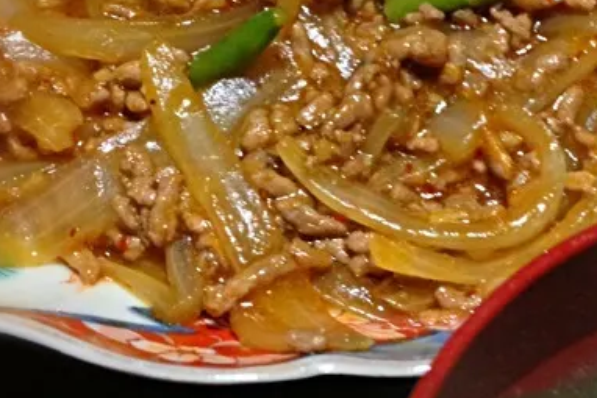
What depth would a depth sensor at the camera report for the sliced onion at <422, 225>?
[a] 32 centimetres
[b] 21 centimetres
a
